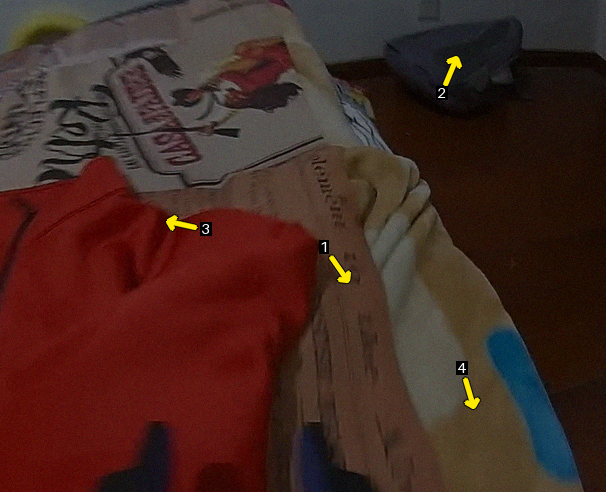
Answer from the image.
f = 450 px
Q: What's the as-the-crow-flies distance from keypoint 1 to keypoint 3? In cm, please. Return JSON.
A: {"value_cm": 15.3}
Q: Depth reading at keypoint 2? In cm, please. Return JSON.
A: {"value_cm": 121.4}
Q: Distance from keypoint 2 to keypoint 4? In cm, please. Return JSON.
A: {"value_cm": 125.2}
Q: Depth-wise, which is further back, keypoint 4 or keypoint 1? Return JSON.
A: {"value": "keypoint 1"}
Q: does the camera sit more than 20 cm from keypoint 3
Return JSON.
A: {"value": true}
